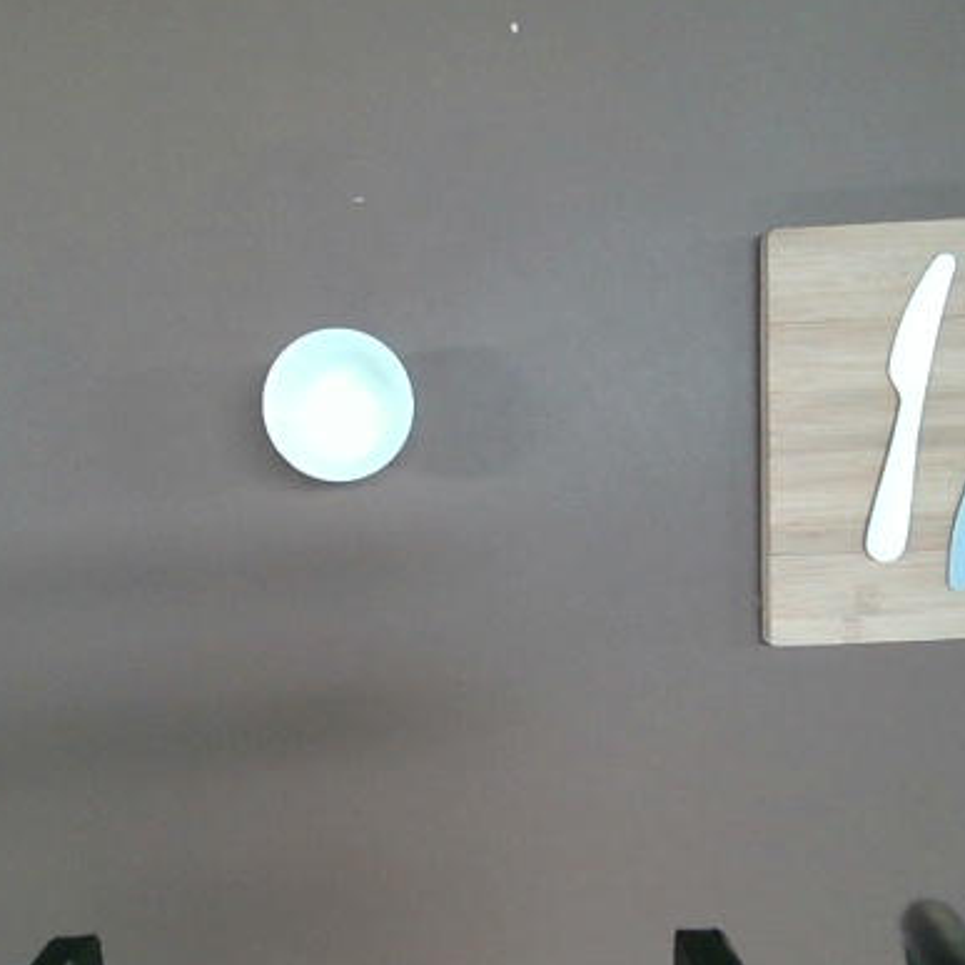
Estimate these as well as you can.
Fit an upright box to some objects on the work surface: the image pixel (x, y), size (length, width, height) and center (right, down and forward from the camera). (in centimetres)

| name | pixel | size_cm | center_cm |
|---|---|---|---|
| white round cup | [337, 405] | [7.9, 7.4, 6.3] | [-7.7, -4.1, 54.2] |

